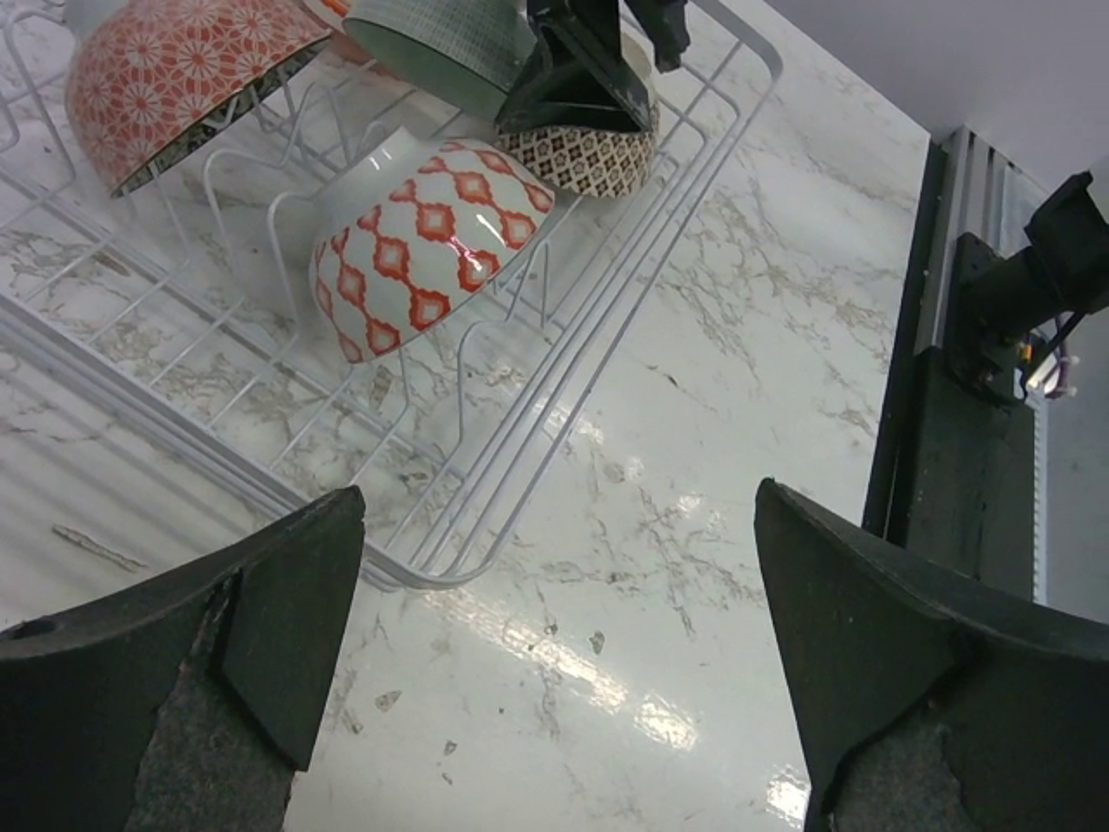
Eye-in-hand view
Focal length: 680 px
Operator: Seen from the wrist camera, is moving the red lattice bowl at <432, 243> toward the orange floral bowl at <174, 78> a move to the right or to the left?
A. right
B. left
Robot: B. left
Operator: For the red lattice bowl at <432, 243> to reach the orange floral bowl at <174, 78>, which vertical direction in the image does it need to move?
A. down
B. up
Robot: B. up
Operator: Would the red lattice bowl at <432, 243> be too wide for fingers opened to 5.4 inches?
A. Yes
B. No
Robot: B. No
